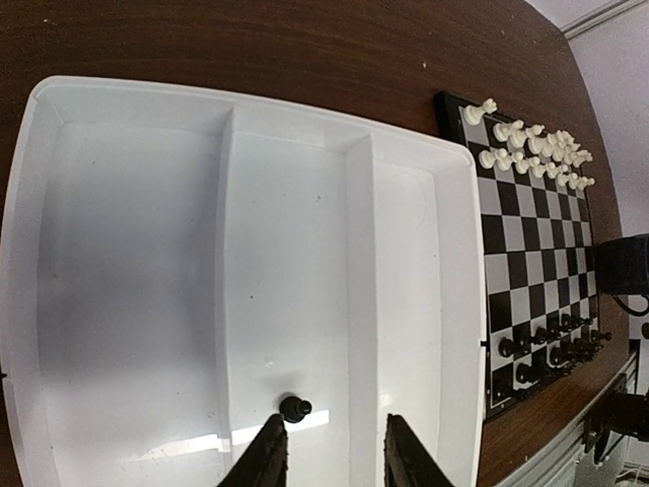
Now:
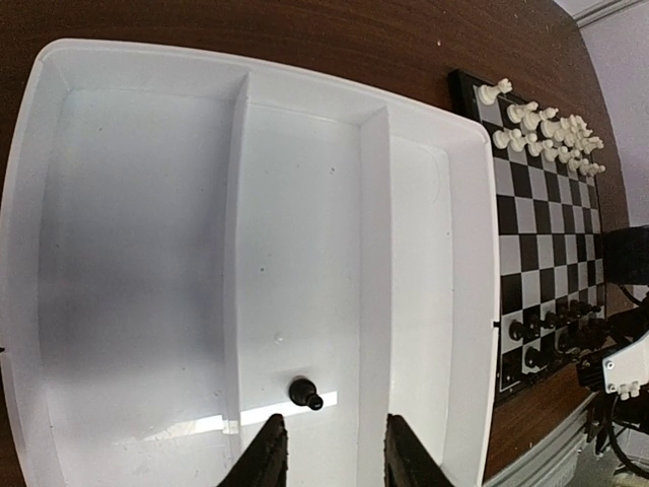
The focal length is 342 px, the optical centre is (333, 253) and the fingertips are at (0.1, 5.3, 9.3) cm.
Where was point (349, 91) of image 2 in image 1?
[333, 121]
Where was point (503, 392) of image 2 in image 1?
[494, 408]
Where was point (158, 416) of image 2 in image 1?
[154, 436]
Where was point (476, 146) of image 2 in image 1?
[461, 169]
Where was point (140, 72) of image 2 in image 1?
[129, 107]
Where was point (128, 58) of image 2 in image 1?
[117, 95]
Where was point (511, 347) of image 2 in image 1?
[501, 364]
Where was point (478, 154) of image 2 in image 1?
[463, 176]
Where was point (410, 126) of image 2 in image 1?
[394, 151]
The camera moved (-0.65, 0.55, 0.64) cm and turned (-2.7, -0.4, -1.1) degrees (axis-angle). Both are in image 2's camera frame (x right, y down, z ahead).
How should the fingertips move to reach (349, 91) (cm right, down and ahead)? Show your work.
Same point in image 1: (333, 121)
Lens distortion: too large to triangulate
Depth by eye ≈ 16.7 cm
Right of the camera ≈ 0.9 cm
Down from the camera ≈ -8.5 cm
From the fingertips = (right, down, depth) − fingertips = (0.9, -8.5, 16.7) − (0.1, 5.3, 9.3) = (0.8, -13.8, 7.4) cm
Would closing now pinch that exact spot? no
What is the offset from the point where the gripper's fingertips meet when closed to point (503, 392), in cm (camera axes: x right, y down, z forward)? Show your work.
Same point in image 1: (494, 408)
Lens distortion: too large to triangulate
Depth by eye ≈ 24.2 cm
Right of the camera ≈ 14.0 cm
Down from the camera ≈ 11.4 cm
From the fingertips = (right, down, depth) − fingertips = (14.0, 11.4, 24.2) − (0.1, 5.3, 9.3) = (13.9, 6.1, 14.9) cm
Would closing now pinch that exact spot? no
